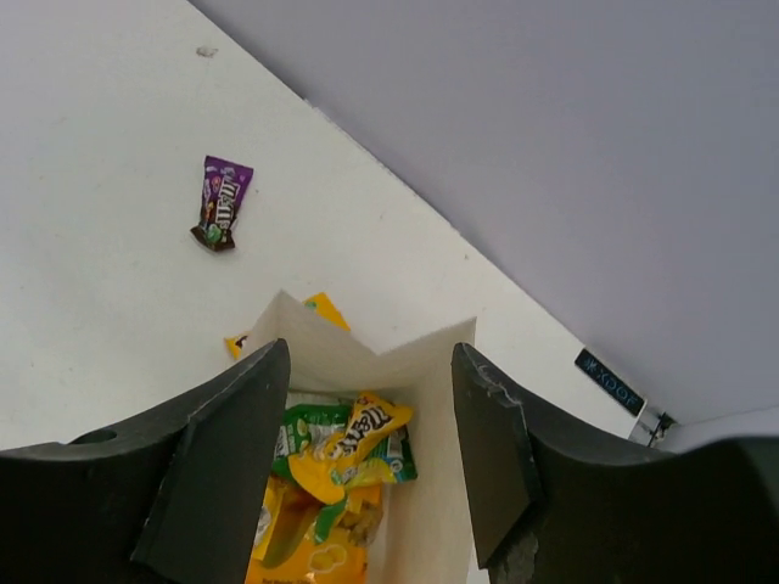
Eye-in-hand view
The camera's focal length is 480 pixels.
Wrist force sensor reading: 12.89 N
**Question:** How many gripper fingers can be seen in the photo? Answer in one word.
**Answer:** Two

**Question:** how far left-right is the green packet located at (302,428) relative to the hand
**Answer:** 7.8 cm left

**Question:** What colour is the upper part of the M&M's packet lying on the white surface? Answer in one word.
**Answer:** Purple

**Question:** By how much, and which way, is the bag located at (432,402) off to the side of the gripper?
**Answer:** 4.1 cm right

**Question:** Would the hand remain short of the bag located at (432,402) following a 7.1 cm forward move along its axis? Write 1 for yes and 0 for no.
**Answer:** 1

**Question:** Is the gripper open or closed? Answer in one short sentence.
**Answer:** The gripper is open.

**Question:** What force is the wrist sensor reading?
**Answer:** 12.89 N

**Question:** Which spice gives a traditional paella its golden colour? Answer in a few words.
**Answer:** Saffron

